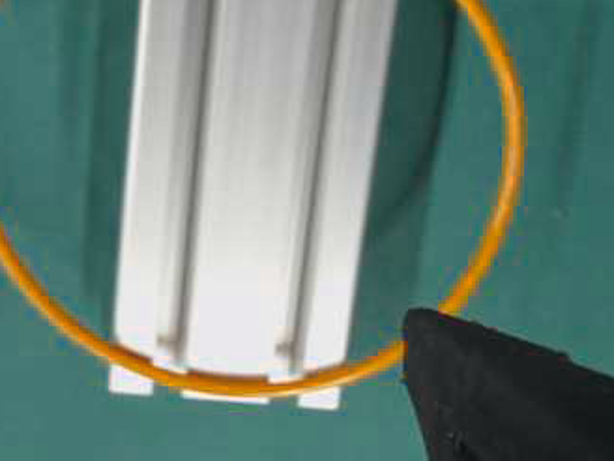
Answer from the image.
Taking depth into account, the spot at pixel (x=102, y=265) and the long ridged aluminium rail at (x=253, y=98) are 0.07 meters apart.
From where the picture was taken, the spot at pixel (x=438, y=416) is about 0.14 meters away.
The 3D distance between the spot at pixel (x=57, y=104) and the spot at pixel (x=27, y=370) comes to 0.08 meters.
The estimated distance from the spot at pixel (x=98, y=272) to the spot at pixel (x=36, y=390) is 0.04 meters.
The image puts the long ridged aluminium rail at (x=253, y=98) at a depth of 0.29 meters.
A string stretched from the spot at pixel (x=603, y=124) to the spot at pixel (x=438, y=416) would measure 0.20 meters.
